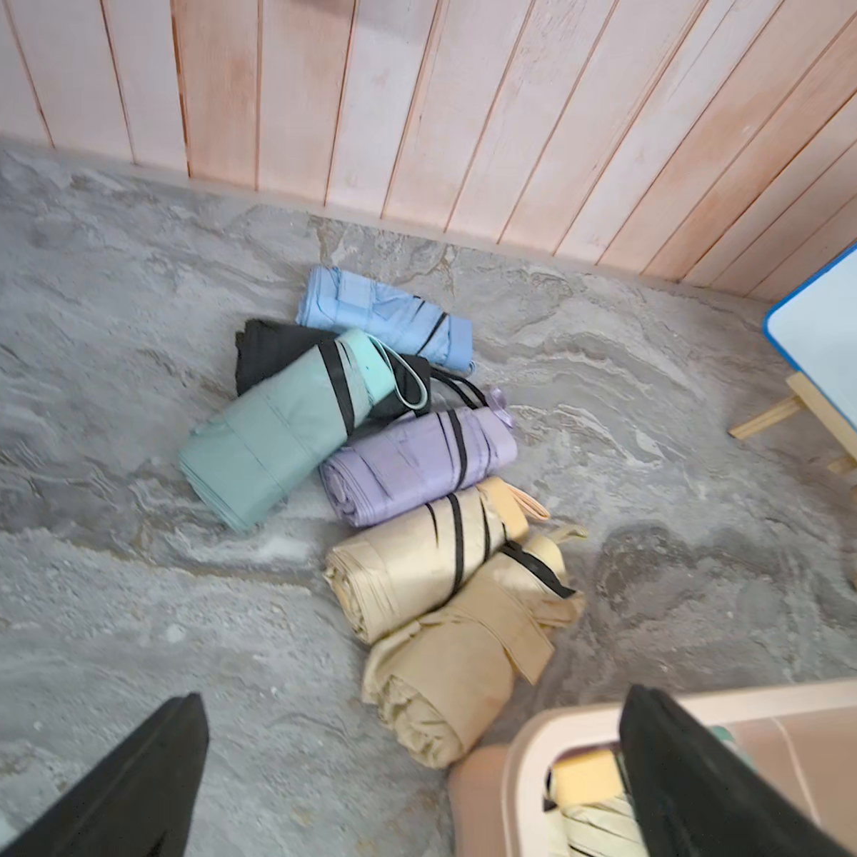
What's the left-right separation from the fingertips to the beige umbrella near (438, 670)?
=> Roughly 1.4 cm to the right for the beige umbrella near (438, 670).
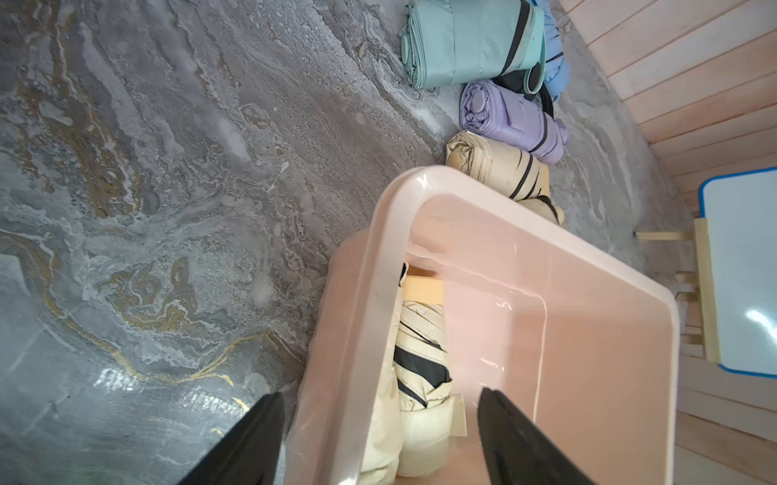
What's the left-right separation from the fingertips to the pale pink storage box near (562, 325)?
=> Roughly 18.8 cm to the right for the pale pink storage box near (562, 325).
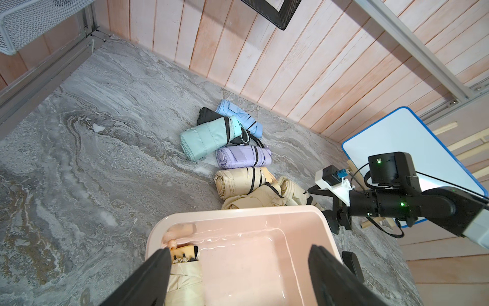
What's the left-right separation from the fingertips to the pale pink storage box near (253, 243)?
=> Roughly 3.0 cm to the right for the pale pink storage box near (253, 243).
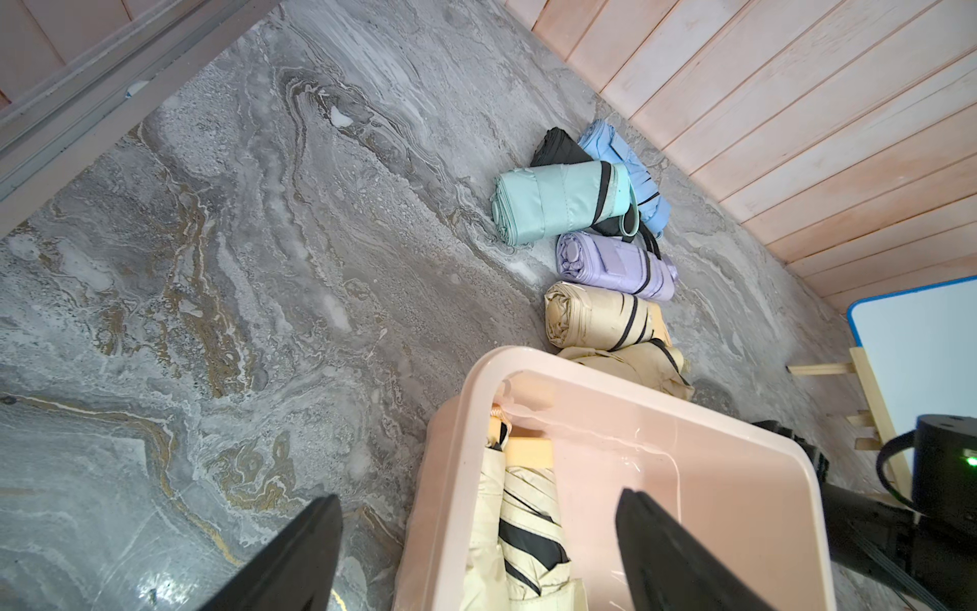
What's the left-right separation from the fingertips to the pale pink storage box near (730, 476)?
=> Roughly 21.0 cm to the right for the pale pink storage box near (730, 476).
